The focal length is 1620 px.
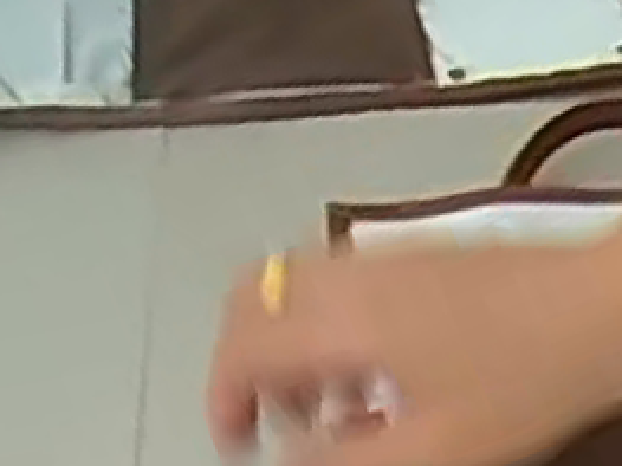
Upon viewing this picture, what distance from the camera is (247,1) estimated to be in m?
0.70

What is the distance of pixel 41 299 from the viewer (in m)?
0.60

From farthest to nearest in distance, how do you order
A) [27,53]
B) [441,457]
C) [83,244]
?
[27,53]
[83,244]
[441,457]

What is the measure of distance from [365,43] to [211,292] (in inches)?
5.77

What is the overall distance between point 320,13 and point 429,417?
314 mm

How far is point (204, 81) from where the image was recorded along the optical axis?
0.66 metres

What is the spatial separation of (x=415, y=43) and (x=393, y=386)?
0.30 metres

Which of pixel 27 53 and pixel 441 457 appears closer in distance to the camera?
pixel 441 457

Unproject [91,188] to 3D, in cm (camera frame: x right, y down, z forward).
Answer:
(-8.3, -1.7, 62.6)

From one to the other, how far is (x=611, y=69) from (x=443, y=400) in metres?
0.26

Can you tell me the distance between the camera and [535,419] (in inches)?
16.70

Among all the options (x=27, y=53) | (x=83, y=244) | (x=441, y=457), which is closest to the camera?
(x=441, y=457)

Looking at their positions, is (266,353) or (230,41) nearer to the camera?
(266,353)

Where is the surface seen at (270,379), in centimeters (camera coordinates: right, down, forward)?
(-1.1, 4.0, 44.7)

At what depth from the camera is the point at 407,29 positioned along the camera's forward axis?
715mm

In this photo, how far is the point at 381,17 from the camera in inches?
28.20

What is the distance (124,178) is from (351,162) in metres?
0.09

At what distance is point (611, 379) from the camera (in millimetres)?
422

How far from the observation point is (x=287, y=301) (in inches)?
17.58

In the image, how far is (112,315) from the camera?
597 mm

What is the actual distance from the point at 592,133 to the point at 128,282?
0.608 ft

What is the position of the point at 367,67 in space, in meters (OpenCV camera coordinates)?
(0.023, -0.069, 0.670)

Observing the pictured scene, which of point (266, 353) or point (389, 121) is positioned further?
point (389, 121)
